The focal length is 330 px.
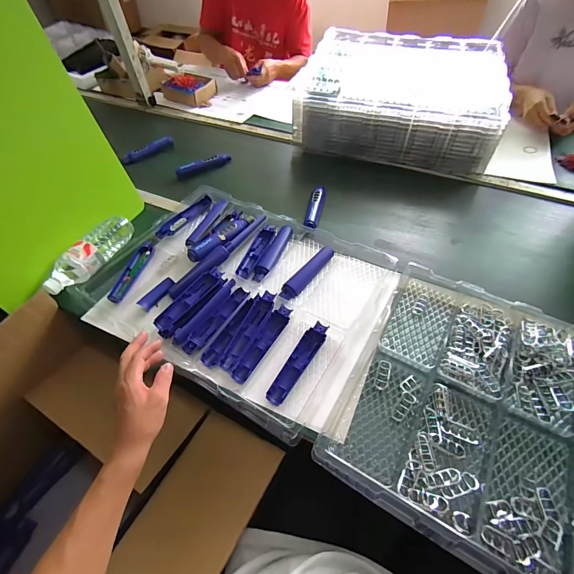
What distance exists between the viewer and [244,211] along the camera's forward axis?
83.2 cm

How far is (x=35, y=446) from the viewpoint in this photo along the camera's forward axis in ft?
2.38

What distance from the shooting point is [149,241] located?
77.1 cm

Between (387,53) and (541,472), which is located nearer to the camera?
(541,472)

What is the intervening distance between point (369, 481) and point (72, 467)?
0.71 m

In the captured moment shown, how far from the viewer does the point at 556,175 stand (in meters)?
0.92

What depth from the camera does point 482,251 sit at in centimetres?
82.7

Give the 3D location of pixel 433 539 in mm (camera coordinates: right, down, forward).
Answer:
(187, 321, 419)

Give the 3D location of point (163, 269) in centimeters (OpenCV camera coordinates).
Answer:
(-27.7, -3.9, 74.0)

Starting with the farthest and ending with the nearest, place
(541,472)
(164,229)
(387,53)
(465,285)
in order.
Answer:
(387,53) → (164,229) → (465,285) → (541,472)

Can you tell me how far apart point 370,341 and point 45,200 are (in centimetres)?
73.1

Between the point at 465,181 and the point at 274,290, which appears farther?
the point at 465,181

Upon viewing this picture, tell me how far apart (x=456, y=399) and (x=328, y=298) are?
0.925 feet

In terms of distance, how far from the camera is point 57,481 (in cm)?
75.5

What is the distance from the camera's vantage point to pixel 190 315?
625 millimetres

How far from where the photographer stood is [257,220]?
80.4 centimetres

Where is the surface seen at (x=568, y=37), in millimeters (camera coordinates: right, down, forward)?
(840, -743, 981)

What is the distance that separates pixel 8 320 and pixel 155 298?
0.25 m

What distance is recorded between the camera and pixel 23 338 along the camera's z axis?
62.8cm

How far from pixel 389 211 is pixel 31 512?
109.3cm

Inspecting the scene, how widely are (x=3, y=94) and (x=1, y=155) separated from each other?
0.11 meters

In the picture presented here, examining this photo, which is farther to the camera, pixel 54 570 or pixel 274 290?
pixel 274 290

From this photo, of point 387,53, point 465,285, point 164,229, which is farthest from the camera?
point 387,53
